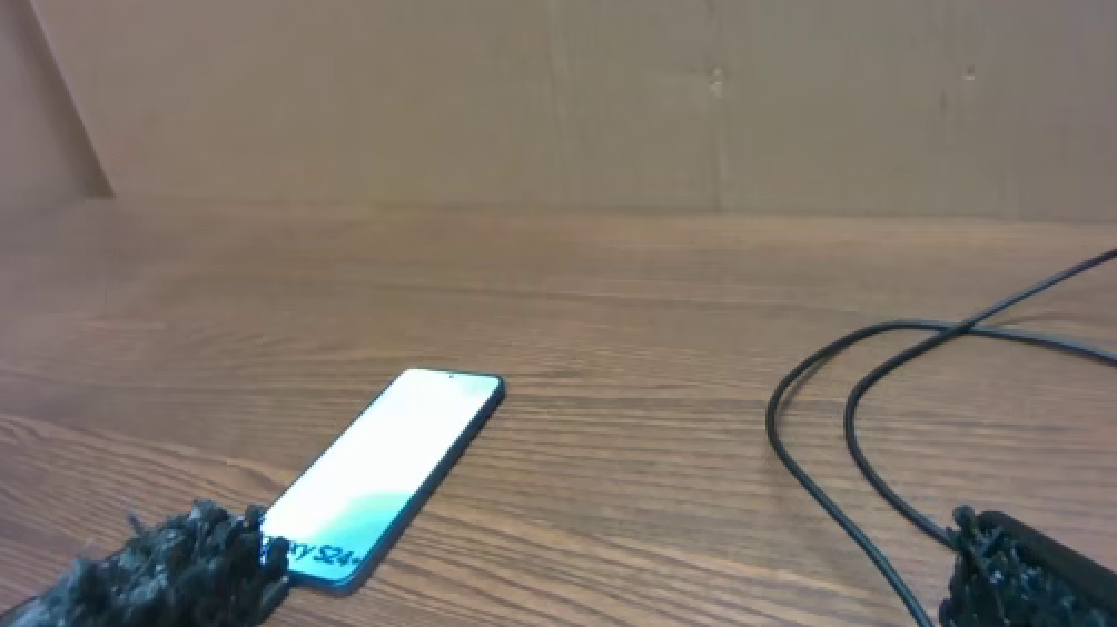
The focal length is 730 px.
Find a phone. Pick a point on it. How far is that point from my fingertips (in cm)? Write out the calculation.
Where the fingertips would meet: pixel (610, 546), depth ≈ 9.5 cm
Phone: pixel (348, 505), depth ≈ 36.0 cm
Forward = object depth - fingertip depth = 36.0 - 9.5 = 26.5 cm
Right of the fingertips ≈ -13.2 cm
Down from the fingertips ≈ 7.8 cm
Distance = √(forward² + right² + down²) = √(26.5² + (-13.2)² + 7.8²) = 30.6 cm
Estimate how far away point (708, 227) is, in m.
0.621
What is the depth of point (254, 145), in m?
0.820
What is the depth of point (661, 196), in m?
0.664
